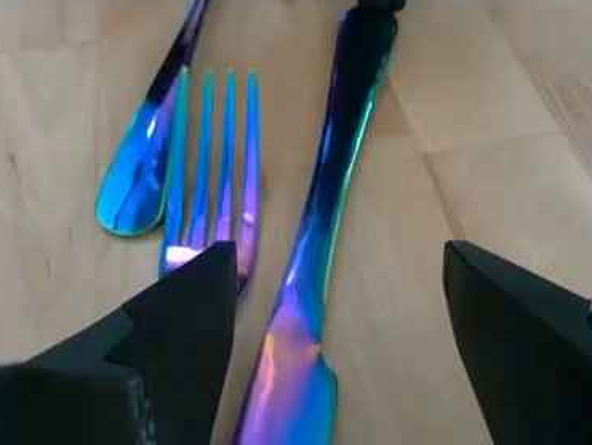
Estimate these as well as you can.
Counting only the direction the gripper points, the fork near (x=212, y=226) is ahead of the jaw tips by three centimetres.
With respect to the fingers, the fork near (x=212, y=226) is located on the left.
